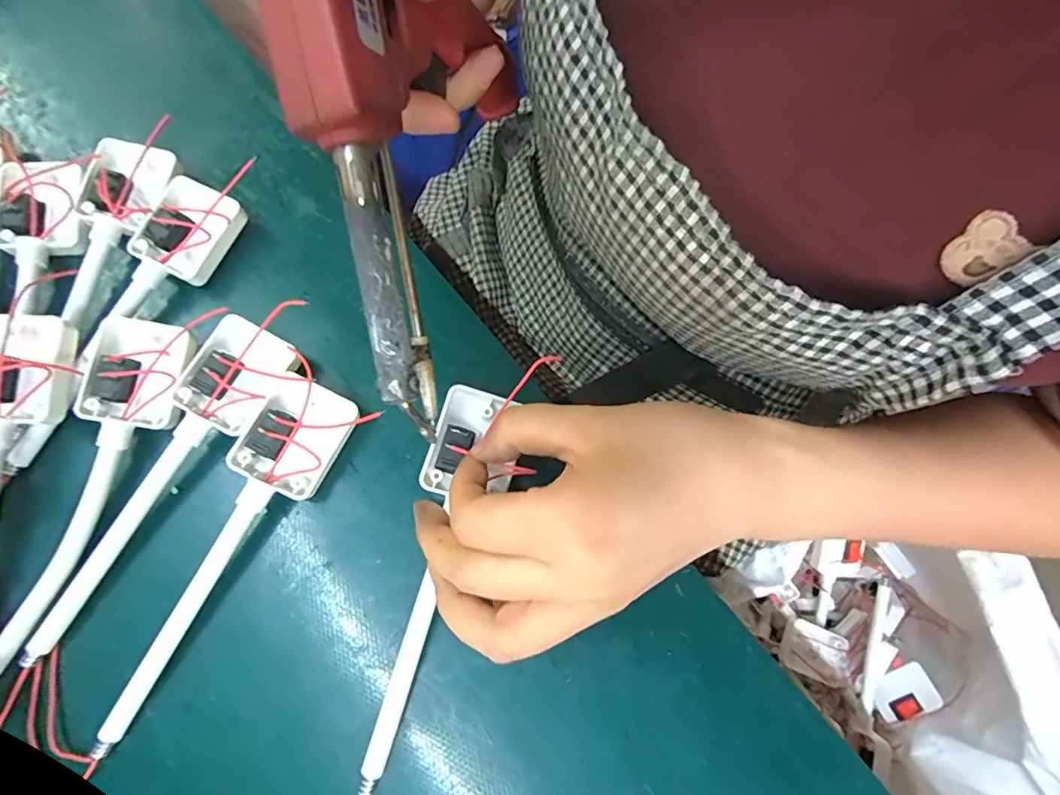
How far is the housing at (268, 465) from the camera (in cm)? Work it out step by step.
Endpoints: (357, 406), (92, 751)
Actual size ≈ 17.9 cm
Size in the image = sqrt((357 - 92)^2 + (751 - 406)^2) = 435 px
Focal length ≈ 510 px
Depth = focal length * actual size / size in the image = 510 * 17.9 / 435 = 21.0 cm
